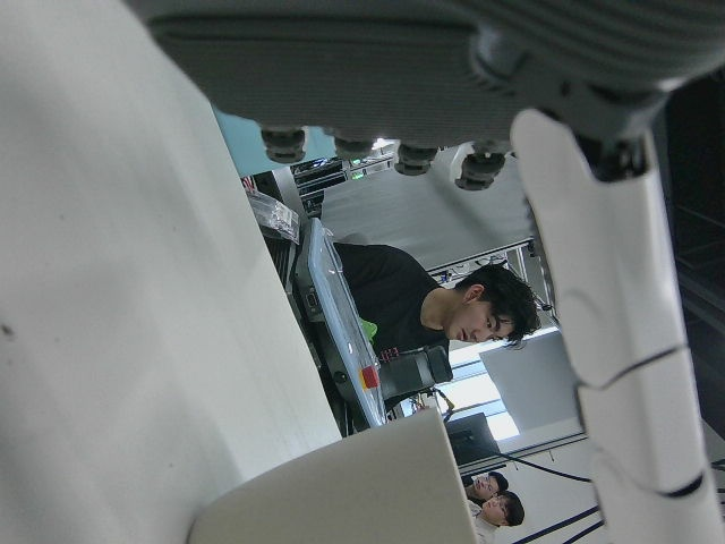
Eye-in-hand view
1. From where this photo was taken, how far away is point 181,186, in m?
Roughly 0.273 metres.
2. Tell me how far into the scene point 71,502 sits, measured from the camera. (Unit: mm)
It's roughly 131 millimetres from the lens.
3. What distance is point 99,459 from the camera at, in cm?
Its depth is about 14.6 centimetres.
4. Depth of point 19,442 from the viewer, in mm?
About 121 millimetres.
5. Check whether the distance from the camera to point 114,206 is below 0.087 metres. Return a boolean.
false
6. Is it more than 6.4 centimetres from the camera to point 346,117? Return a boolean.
true
